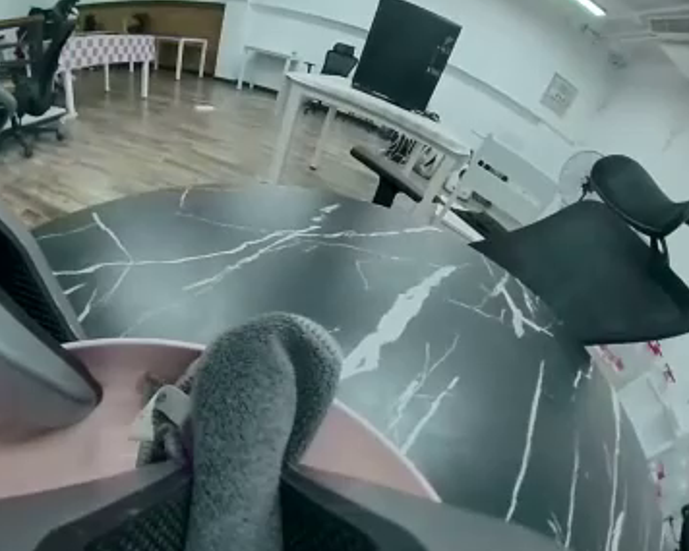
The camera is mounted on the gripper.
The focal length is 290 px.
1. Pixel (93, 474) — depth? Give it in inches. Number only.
2.8
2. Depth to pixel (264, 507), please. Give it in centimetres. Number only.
7.0
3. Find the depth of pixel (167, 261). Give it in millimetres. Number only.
175
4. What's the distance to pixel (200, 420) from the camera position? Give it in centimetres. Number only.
8.2
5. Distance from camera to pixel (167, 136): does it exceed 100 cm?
Yes.
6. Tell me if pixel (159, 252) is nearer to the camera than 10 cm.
No.
